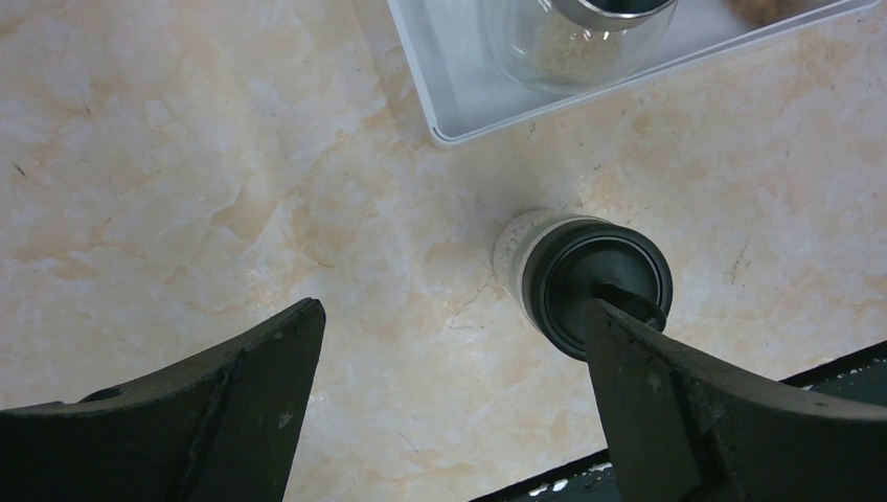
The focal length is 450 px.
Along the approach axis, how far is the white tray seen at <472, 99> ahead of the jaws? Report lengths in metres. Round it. Approx. 0.17 m.
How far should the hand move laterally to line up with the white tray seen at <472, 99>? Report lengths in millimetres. 13 mm to the right.
